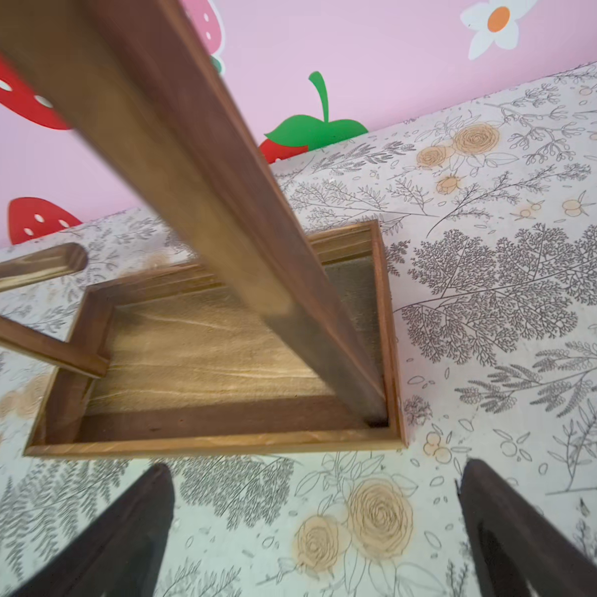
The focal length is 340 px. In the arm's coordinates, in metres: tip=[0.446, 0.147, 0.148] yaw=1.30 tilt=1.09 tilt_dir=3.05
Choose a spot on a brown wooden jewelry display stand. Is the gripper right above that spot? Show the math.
Brown wooden jewelry display stand: pixel (196, 367)
Going straight down, the gripper lands at: (388, 510)
Offset right in the picture ~ -0.159 m
Offset up in the picture ~ 0.103 m
Picture right, in the arm's axes = (cos(yaw), sin(yaw)) = (cos(1.30), sin(1.30)) = (0.267, 0.964)
Picture up, in the arm's axes = (-sin(yaw), cos(yaw)) = (-0.964, 0.267)
Move = offset right * picture right + offset up * picture up = -0.159 * (0.267, 0.964) + 0.103 * (-0.964, 0.267) = (-0.142, -0.126) m
New position = tip + move = (0.446, 0.147) + (-0.142, -0.126) = (0.304, 0.021) m
Distance to move = sqrt((-0.142)**2 + (-0.126)**2) = 0.190 m
Lined up (within 0.02 m)? 0.190 >= 0.02, so no
